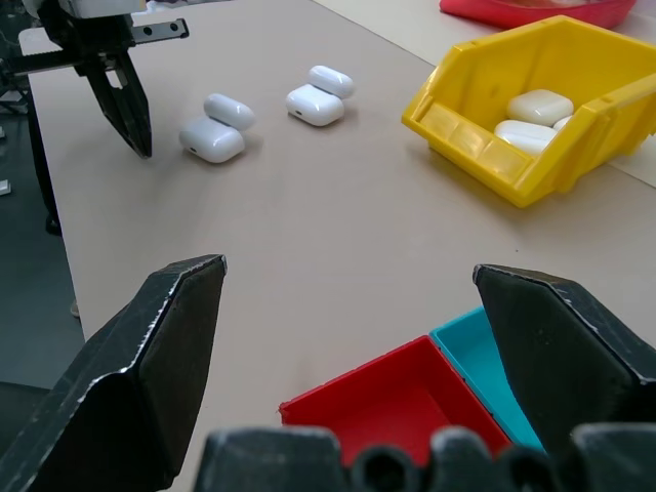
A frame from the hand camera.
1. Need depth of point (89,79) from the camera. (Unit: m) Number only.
0.288
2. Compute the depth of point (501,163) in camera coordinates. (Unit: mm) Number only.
261
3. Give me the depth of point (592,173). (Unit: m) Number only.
0.309
